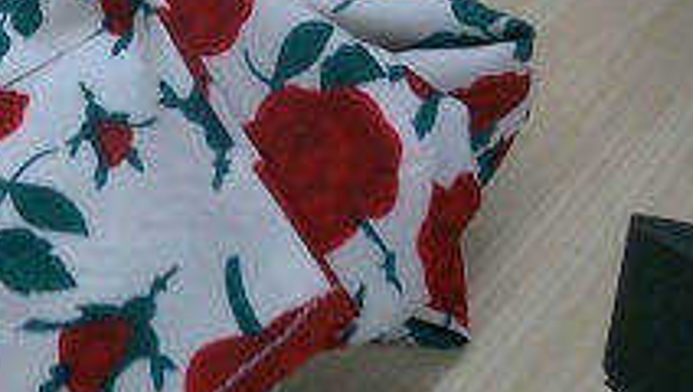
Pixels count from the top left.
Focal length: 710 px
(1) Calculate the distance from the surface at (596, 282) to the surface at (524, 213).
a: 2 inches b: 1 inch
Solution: b: 1 inch
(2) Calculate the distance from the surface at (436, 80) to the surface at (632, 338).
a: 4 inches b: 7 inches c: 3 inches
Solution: c: 3 inches
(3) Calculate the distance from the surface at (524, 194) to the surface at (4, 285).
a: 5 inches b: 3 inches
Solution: a: 5 inches
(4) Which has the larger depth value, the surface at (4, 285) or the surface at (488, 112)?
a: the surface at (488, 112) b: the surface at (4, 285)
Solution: a: the surface at (488, 112)
